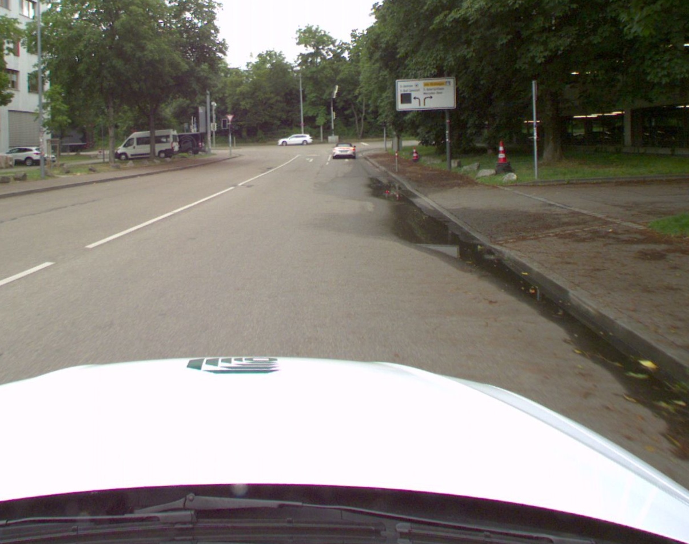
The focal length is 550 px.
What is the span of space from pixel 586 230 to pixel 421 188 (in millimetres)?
8975

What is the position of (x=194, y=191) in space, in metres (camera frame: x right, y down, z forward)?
(-4.88, -2.45, 17.32)

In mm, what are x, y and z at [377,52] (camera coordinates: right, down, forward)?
(1874, -12207, 30907)

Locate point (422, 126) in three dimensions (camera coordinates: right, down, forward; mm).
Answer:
(4183, -7966, 31545)

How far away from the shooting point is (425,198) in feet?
50.8

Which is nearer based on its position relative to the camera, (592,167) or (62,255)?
(62,255)

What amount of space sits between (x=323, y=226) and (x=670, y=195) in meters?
7.98

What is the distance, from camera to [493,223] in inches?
432

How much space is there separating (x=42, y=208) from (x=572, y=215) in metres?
11.2

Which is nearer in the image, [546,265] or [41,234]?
[546,265]

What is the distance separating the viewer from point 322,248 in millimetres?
8522

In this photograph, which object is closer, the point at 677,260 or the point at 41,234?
the point at 677,260

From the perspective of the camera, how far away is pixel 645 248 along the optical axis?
8197 millimetres

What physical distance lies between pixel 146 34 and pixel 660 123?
25530 mm

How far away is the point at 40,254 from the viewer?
7.11 metres

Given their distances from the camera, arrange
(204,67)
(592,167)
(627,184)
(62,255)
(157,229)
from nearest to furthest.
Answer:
1. (62,255)
2. (157,229)
3. (627,184)
4. (592,167)
5. (204,67)

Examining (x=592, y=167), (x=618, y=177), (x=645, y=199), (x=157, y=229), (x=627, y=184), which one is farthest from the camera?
(x=592, y=167)

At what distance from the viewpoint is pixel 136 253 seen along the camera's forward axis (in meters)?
7.56

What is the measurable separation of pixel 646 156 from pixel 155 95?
94.0ft

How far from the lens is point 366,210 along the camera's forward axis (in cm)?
1331

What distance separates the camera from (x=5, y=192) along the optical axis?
14.7m

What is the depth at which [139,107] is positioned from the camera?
39.8 metres

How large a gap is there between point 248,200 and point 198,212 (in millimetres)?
2780
